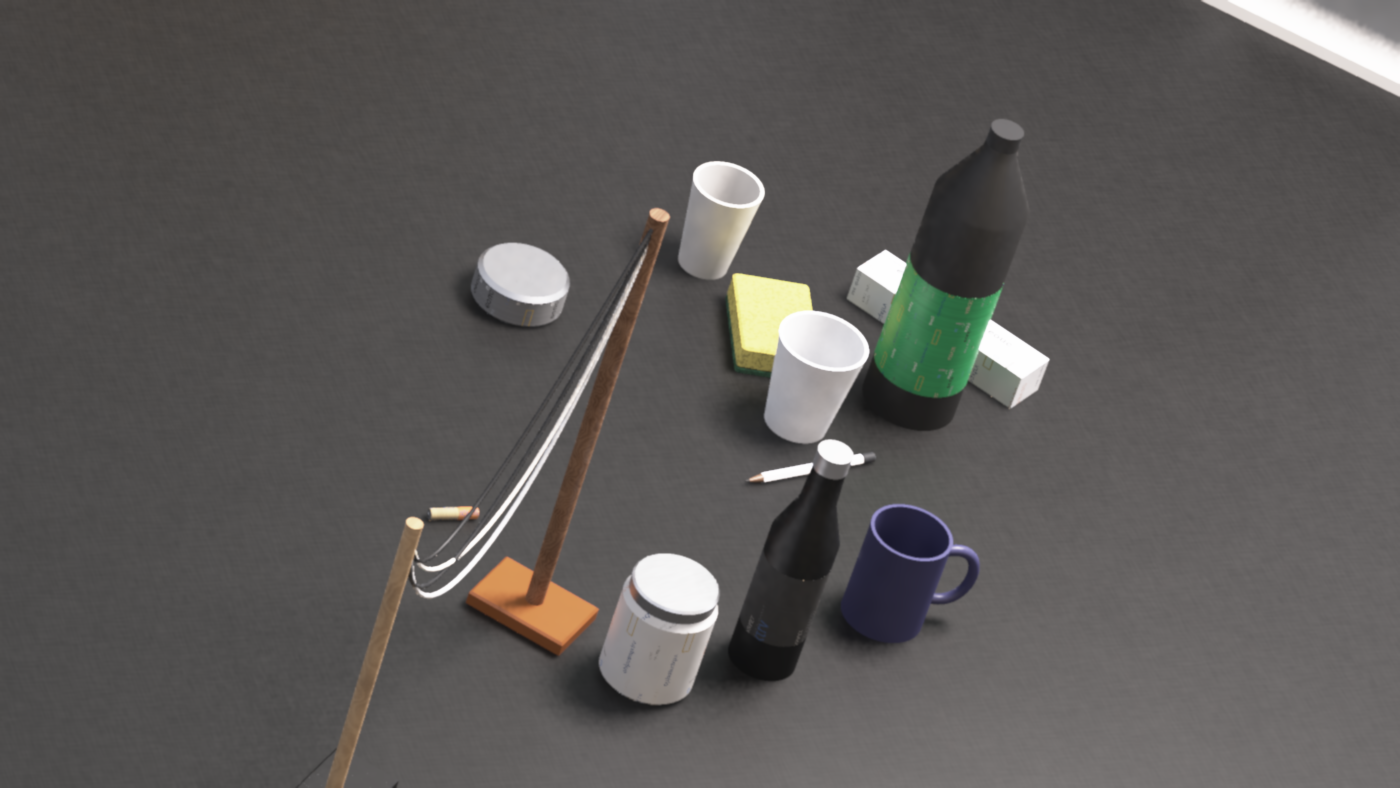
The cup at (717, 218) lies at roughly five hundred thirty centimetres from the camera.
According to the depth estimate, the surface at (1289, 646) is five hundred fifteen centimetres from the camera.
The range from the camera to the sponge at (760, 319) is five hundred twenty-seven centimetres.
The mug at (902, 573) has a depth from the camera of four hundred ninety-six centimetres.
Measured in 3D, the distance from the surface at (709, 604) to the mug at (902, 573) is twenty-two centimetres.
